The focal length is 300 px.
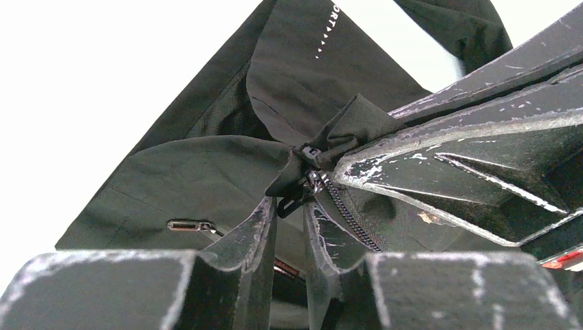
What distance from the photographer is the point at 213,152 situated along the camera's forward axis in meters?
0.254

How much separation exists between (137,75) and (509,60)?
262mm

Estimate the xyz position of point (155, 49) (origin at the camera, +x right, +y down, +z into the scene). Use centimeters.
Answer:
(-12.4, -10.4, 26.2)

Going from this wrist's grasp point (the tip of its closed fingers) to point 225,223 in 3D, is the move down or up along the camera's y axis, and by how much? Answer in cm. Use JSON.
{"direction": "down", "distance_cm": 3.3}

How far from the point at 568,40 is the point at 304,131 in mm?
232

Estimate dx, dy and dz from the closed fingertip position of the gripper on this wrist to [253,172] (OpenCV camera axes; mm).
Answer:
(-33, -11, 108)

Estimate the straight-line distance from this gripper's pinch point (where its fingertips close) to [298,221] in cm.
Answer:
13.7

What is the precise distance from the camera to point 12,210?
207 mm

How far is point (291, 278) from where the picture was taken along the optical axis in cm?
27.2

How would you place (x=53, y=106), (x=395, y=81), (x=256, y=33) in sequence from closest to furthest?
(x=53, y=106), (x=256, y=33), (x=395, y=81)

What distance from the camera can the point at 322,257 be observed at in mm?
82

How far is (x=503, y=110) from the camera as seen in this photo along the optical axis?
89 millimetres

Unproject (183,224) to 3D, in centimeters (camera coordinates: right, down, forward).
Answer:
(-9.2, 4.9, 24.7)

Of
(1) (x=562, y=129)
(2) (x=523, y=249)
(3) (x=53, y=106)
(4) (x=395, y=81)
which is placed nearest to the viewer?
(1) (x=562, y=129)

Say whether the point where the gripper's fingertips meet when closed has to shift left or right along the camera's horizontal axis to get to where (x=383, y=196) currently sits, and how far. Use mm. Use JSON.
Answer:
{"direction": "right", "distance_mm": 40}

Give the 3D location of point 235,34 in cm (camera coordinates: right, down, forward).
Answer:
(-5.9, -13.2, 29.7)

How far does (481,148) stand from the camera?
100mm

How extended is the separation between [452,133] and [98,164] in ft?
0.814

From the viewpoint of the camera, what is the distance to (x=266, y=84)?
0.979 ft

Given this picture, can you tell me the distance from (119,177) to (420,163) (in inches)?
8.55

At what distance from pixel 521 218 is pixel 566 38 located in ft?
0.210

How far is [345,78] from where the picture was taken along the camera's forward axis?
0.332 metres

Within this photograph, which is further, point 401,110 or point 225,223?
point 225,223

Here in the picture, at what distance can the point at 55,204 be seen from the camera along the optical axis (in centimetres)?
21.7

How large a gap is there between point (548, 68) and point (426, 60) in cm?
35.2

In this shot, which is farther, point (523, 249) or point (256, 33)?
point (256, 33)

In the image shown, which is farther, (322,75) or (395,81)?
(395,81)
